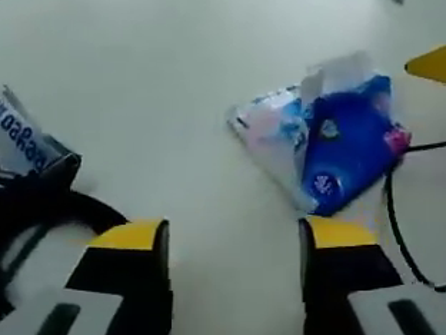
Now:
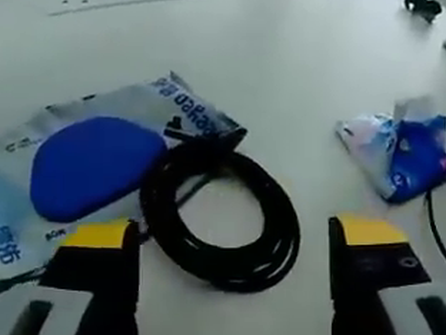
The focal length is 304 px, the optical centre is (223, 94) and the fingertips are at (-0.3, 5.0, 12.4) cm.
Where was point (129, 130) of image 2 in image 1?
out of view
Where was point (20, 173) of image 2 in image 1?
out of view
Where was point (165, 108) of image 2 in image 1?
out of view
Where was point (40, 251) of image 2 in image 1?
out of view
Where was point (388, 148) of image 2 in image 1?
[297, 146]
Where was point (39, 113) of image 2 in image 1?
out of view
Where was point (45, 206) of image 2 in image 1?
out of view
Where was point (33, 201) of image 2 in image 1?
out of view
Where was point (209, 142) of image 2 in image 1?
[30, 184]
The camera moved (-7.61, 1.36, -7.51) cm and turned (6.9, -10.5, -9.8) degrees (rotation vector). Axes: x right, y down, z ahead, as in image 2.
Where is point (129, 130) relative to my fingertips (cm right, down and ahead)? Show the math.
Match in image 1: out of view, so can't triangulate
Depth ≈ 23.0 cm
Right of the camera ≈ -7.5 cm
Down from the camera ≈ 2.9 cm
From the fingertips = (right, down, depth) - fingertips = (-7.5, 2.9, 23.0) - (-0.3, 5.0, 12.4) = (-7.2, -2.1, 10.6) cm
If I closed now, would that point be between the fingertips? no
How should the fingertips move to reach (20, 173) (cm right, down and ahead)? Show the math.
Match in image 1: out of view, so can't triangulate
Depth ≈ 17.8 cm
Right of the camera ≈ -14.7 cm
Down from the camera ≈ 5.7 cm
From the fingertips = (right, down, depth) - fingertips = (-14.7, 5.7, 17.8) - (-0.3, 5.0, 12.4) = (-14.4, 0.7, 5.4) cm
If I closed now, would that point be between the fingertips? no
